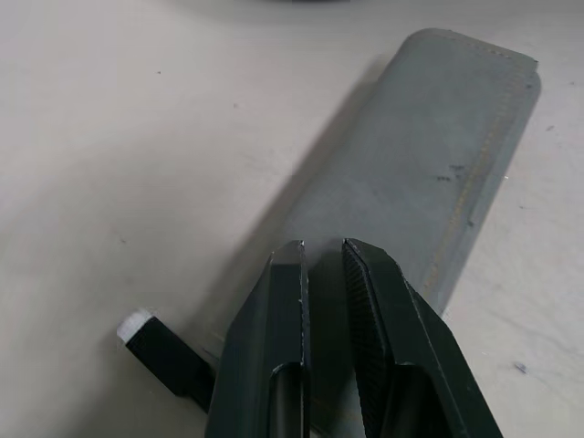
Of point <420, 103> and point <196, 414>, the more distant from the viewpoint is point <420, 103>.
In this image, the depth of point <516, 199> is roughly 14.5cm.
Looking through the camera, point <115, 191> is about 14.9cm away.
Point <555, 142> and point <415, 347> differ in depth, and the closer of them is point <415, 347>.
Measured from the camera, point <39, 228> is 14.2cm away.
